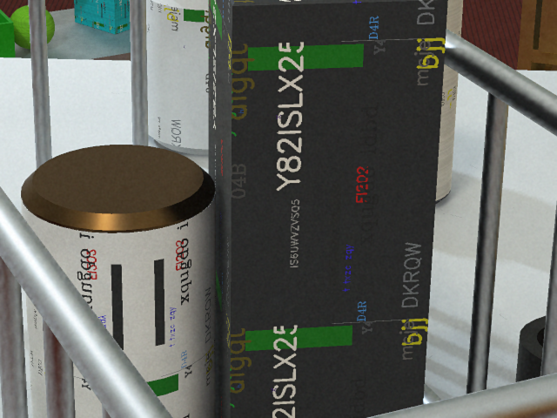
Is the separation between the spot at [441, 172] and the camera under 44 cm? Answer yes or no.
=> No.
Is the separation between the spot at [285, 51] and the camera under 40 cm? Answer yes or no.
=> No.
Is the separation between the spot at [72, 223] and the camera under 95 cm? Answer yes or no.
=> Yes.
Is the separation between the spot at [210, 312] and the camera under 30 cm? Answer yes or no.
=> No.
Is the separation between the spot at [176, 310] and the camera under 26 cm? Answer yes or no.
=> No.
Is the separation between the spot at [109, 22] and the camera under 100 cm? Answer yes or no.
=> No.
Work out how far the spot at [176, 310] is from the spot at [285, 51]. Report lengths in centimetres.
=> 9.8 cm.
